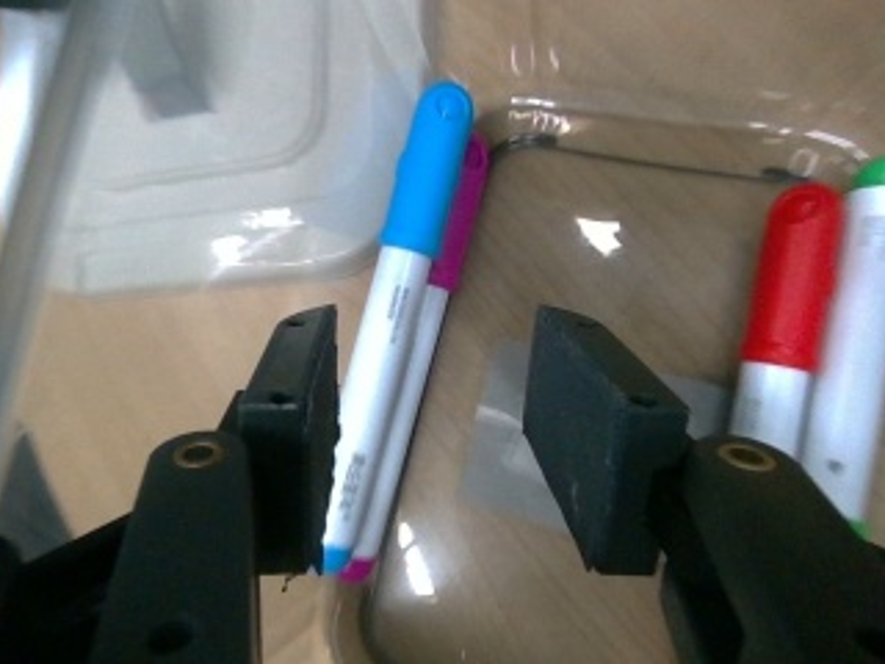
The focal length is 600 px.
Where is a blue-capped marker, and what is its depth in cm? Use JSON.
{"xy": [443, 117], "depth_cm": 15.8}
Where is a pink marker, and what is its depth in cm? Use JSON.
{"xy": [477, 167], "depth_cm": 17.6}
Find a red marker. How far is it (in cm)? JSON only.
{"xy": [800, 239], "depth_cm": 14.7}
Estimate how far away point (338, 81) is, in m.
0.199
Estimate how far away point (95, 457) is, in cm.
21.9
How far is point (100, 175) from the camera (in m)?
0.222
